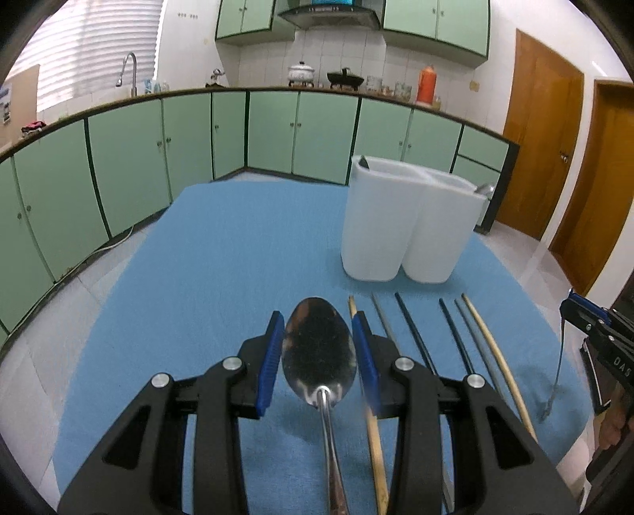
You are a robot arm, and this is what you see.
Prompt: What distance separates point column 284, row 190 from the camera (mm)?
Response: Its depth is about 443 millimeters.

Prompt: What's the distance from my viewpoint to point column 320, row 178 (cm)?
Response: 186.5 centimeters.

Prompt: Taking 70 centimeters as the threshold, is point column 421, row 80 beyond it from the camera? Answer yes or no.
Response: yes

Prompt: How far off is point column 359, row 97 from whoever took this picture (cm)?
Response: Looks like 139.6 centimeters.

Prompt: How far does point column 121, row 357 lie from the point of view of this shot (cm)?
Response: Point column 121, row 357 sits about 14.8 centimeters away.

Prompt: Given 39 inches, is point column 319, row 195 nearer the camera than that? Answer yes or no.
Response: yes

